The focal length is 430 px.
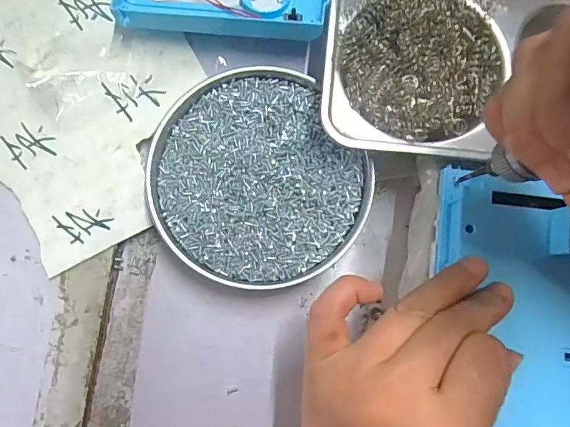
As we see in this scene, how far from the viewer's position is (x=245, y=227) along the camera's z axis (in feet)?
0.902

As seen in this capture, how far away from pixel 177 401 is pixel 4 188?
6.93 inches

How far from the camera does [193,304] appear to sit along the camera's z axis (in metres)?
0.274

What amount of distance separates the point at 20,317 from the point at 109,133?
129 mm

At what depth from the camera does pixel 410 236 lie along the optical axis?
0.254 meters

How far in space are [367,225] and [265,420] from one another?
14.0cm

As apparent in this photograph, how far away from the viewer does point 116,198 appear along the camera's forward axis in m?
0.276

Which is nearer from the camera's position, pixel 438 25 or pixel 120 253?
pixel 438 25

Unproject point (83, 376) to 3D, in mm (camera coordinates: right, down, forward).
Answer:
(-124, 100, 263)

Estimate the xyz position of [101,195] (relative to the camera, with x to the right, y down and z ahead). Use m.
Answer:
(-0.118, -0.012, 0.275)

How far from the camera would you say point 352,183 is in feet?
0.903

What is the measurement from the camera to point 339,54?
0.845 feet

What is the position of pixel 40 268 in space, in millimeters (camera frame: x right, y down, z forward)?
(-156, 35, 273)

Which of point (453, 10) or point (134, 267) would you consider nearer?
point (453, 10)

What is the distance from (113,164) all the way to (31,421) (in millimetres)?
164

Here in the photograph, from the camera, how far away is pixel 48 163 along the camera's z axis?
10.96 inches

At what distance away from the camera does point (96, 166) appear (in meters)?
0.278

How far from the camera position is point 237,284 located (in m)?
0.266

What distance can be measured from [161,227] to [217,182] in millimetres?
46

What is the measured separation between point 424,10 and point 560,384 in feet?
0.710
